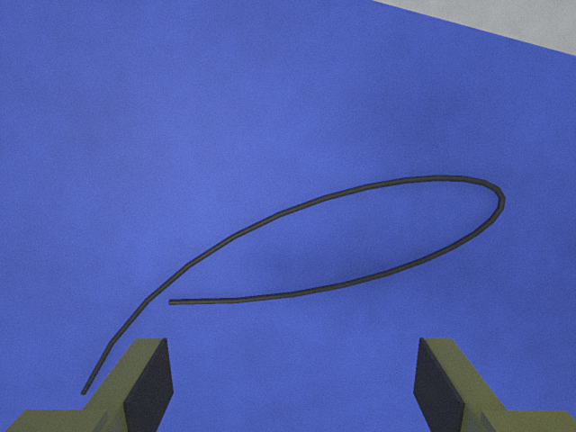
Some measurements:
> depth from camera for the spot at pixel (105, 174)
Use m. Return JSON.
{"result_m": 0.190}
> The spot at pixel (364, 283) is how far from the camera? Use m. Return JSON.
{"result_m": 0.208}
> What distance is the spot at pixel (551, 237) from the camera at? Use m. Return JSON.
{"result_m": 0.201}
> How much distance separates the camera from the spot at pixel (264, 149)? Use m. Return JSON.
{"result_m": 0.187}
